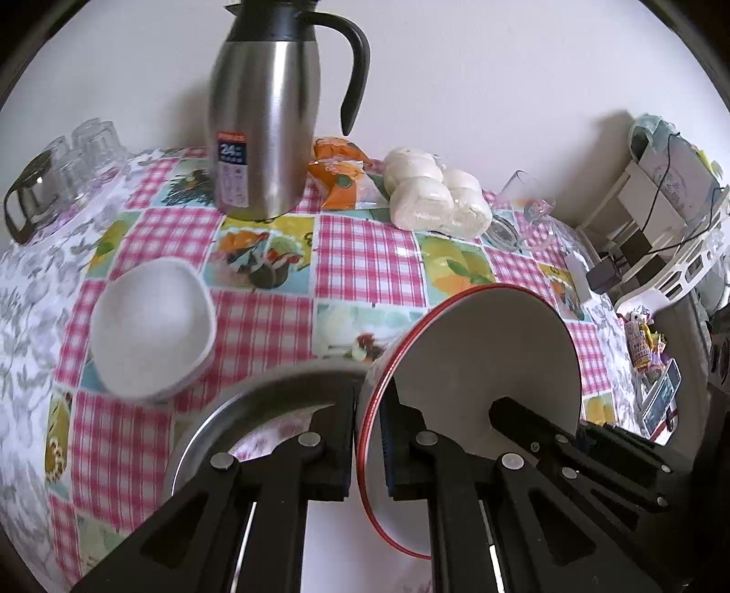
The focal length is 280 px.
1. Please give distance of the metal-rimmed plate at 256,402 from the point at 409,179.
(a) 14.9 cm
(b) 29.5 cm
(b)
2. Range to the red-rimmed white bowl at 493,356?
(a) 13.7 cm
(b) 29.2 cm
(a)
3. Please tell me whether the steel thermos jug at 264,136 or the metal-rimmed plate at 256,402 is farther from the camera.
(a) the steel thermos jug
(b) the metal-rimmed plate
(a)
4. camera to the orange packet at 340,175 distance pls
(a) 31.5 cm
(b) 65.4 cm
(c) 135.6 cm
(a)
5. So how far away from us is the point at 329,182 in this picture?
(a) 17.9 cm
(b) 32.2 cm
(b)
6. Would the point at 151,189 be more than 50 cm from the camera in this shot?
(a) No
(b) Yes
(a)
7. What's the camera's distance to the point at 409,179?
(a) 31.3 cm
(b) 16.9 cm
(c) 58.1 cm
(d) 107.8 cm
(a)
